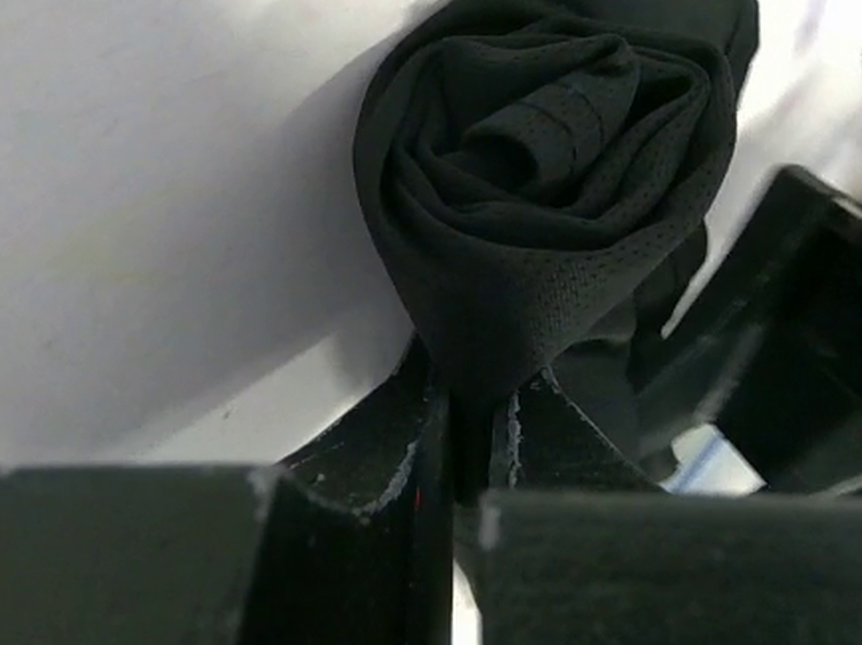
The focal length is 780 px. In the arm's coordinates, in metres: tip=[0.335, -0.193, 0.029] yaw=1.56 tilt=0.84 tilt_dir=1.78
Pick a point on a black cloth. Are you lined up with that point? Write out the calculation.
Black cloth: pixel (547, 129)
Where the gripper would land, going straight down: (420, 285)
Offset right in the picture: about 0.009 m
Offset up in the picture: about 0.045 m
Picture right, in the arm's axes = (cos(yaw), sin(yaw)) = (cos(1.56), sin(1.56)) = (0.011, 1.000)
Picture up, in the arm's axes = (-sin(yaw), cos(yaw)) = (-1.000, 0.011)
Move = offset right * picture right + offset up * picture up = 0.009 * (0.011, 1.000) + 0.045 * (-1.000, 0.011) = (-0.045, 0.009) m
Target = tip + move = (0.335, -0.193) + (-0.045, 0.009) = (0.290, -0.184) m
Distance to move = sqrt((-0.045)^2 + 0.009^2) = 0.046 m
Lined up (within 0.02 m)? 0.046 >= 0.02, so no
